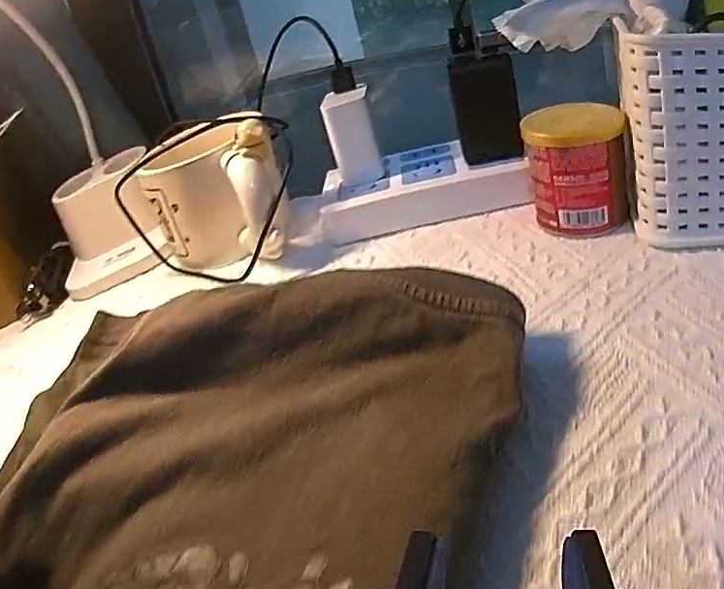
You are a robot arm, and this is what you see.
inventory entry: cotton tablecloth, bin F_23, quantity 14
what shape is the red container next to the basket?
a short cylinder
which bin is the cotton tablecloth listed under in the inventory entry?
the cotton tablecloth is listed under bin F_23.
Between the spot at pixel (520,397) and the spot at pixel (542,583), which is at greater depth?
spot at pixel (520,397)
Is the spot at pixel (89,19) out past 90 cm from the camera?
No
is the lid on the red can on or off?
the lid is on the can.
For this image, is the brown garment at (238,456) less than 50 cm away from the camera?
Yes
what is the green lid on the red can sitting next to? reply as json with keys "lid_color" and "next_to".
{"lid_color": "yellow, not green", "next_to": "a white basket"}
